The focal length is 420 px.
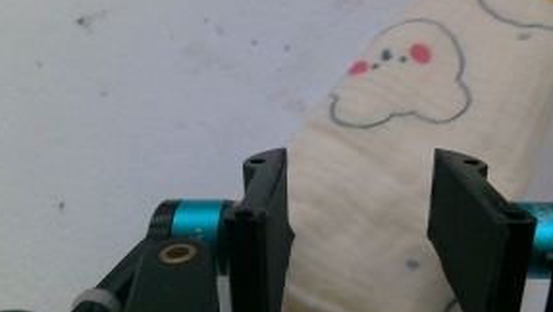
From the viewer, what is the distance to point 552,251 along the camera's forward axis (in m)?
0.068

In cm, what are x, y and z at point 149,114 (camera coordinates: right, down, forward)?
(-4.6, -1.5, 16.0)

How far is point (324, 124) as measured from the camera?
0.112 meters

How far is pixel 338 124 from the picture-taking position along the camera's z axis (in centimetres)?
10.9

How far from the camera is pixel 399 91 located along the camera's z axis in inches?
4.41

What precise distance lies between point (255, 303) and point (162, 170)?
0.278 ft

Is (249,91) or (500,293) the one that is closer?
(500,293)

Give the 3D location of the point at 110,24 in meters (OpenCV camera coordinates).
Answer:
(-0.070, -0.057, 0.187)

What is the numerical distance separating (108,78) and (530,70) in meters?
0.161

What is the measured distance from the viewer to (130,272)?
0.070m

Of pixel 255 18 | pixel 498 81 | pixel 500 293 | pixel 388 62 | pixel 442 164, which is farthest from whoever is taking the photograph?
pixel 255 18

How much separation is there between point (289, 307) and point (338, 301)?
0.44 inches

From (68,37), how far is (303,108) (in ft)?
0.339

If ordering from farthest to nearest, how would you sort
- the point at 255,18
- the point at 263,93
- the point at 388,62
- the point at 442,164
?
the point at 255,18, the point at 263,93, the point at 388,62, the point at 442,164

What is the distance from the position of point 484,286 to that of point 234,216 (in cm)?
4.4

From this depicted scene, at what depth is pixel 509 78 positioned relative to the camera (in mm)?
144

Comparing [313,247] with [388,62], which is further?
[388,62]

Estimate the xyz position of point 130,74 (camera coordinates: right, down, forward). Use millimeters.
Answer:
(-57, -32, 171)

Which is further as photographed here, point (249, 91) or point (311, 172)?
point (249, 91)

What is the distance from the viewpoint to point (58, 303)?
123mm

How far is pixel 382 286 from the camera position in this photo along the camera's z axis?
0.087 m

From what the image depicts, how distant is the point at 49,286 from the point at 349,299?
9.0cm

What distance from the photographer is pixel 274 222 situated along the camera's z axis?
0.251ft
